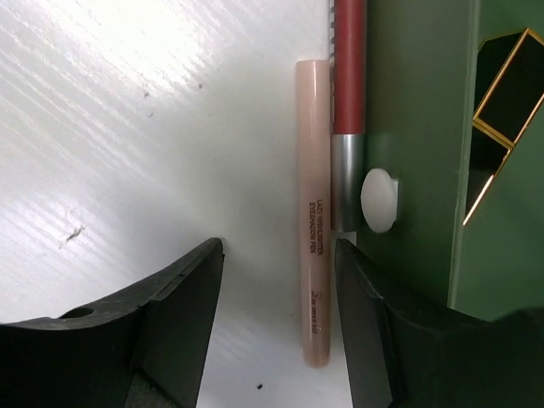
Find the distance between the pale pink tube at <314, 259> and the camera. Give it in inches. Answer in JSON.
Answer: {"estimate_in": 5.9}
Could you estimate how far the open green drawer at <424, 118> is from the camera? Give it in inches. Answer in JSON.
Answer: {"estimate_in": 3.9}
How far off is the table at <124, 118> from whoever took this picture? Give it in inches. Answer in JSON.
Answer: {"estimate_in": 5.3}
